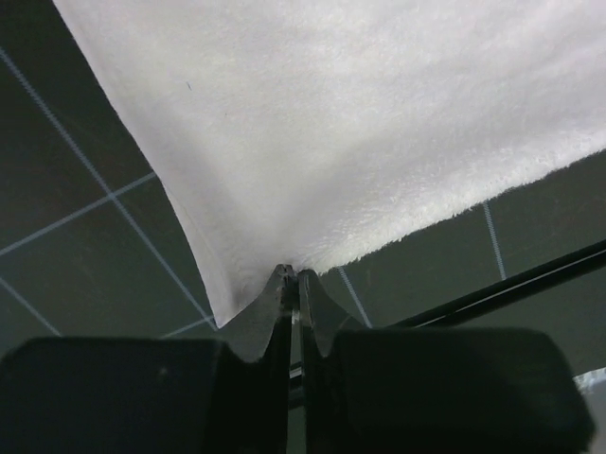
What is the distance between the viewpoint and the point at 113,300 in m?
0.259

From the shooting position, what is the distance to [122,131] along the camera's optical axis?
8.15 inches

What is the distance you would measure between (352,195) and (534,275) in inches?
6.74

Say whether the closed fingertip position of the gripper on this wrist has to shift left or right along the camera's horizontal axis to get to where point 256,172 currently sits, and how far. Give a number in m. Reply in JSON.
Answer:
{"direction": "left", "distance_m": 0.022}

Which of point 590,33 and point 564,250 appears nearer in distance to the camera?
point 590,33

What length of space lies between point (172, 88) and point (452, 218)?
0.608 feet

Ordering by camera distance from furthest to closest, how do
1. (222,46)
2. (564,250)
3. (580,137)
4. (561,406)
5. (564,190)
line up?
(564,250) → (564,190) → (580,137) → (222,46) → (561,406)

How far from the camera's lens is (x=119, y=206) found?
0.228 meters

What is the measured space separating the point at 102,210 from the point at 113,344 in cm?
22.3

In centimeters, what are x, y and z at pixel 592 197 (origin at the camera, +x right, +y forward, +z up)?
(19.2, 24.5, 2.1)

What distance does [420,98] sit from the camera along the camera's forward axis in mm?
184

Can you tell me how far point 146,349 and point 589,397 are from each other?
430 mm

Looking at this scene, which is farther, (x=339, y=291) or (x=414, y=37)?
(x=339, y=291)

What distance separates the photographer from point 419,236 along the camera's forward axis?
0.251 m

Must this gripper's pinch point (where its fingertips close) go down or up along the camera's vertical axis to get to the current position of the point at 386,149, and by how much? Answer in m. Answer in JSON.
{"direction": "up", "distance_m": 0.059}

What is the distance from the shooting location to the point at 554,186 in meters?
0.240

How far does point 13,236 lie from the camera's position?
0.763 feet

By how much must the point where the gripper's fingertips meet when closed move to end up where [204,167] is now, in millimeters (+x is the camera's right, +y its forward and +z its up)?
(-49, 44, 50)

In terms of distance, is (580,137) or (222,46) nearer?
(222,46)

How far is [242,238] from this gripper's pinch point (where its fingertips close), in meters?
0.059

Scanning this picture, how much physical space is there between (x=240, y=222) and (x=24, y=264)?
0.521ft

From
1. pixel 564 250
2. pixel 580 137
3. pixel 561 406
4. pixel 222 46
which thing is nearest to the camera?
pixel 561 406

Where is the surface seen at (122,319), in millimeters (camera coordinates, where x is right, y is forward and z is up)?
(-131, 267, -65)

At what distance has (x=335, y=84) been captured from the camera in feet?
0.594

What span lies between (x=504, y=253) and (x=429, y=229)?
0.062 m

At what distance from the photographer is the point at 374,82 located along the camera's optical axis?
181mm

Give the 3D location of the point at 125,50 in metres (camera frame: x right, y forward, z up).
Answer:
(-0.082, 0.170, 0.082)
